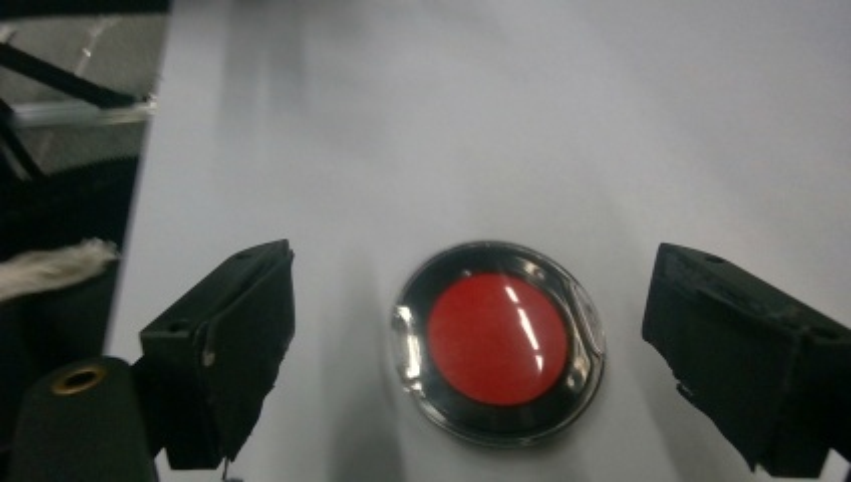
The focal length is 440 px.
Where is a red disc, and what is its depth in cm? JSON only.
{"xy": [498, 334], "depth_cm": 12.5}
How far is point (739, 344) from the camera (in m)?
0.069
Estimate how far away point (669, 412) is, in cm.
12.0
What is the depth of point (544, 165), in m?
0.173
